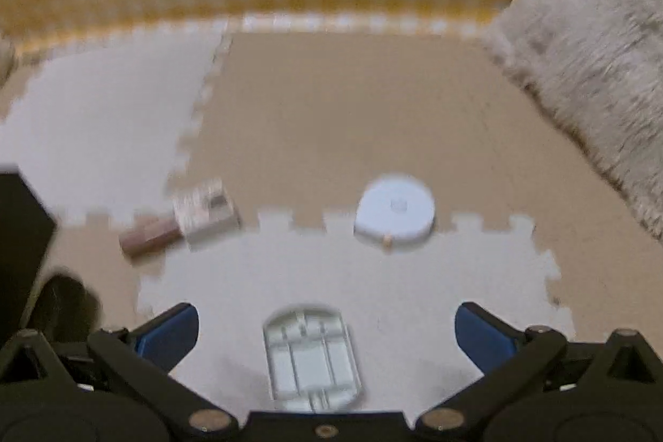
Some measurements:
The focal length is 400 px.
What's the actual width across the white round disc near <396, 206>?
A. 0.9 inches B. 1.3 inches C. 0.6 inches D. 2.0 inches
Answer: D
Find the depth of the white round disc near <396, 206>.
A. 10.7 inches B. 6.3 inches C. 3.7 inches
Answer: A
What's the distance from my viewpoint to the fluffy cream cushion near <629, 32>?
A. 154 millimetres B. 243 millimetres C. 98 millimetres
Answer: B
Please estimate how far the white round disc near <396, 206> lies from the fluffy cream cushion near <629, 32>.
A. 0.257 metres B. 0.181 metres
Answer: A
